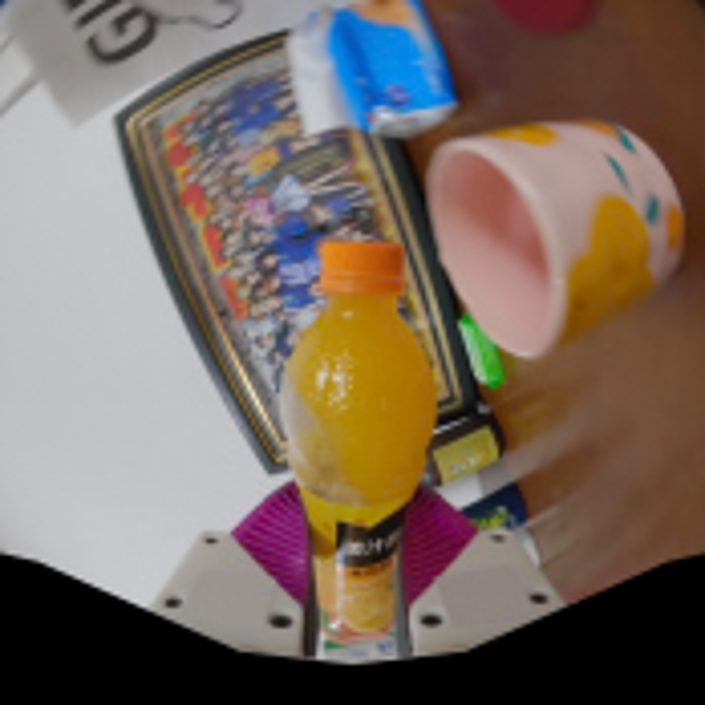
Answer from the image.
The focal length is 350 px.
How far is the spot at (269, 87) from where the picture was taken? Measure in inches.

13.8

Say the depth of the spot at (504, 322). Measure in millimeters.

156

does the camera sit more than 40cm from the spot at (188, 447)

yes

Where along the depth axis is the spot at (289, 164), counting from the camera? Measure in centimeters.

39.1

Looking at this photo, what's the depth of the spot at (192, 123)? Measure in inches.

14.5

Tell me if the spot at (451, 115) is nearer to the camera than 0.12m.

no

